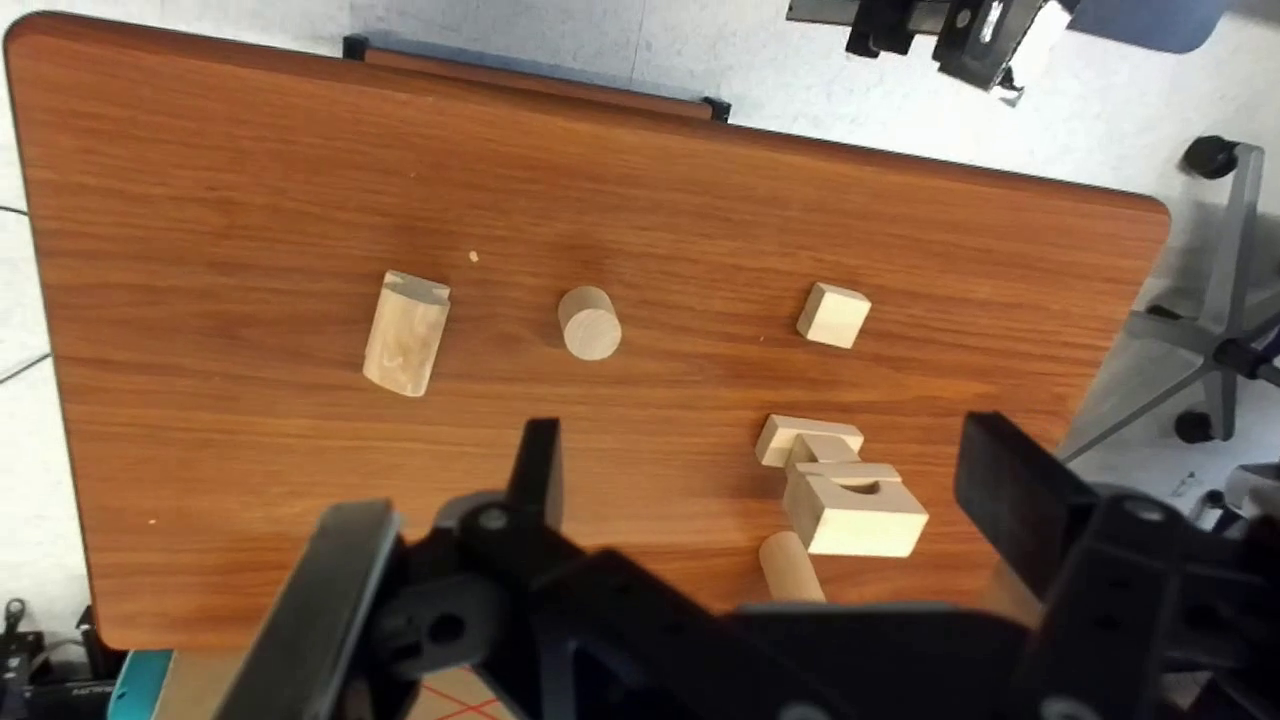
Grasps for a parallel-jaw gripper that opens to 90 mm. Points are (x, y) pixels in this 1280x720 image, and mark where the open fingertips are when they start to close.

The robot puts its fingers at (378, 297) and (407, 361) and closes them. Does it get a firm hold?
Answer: No

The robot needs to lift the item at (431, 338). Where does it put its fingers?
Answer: [[351, 312], [460, 339]]

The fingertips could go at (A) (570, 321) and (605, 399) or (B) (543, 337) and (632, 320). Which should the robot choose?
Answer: B

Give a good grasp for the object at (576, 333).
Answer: [[542, 329], [631, 301]]

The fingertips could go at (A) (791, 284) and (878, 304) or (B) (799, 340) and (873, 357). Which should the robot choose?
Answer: A

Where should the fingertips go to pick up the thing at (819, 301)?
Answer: [[815, 346], [842, 272]]

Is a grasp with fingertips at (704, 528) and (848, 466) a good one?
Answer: No

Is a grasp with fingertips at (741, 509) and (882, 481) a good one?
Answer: No

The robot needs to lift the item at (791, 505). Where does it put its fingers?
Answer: [[770, 521], [913, 465]]

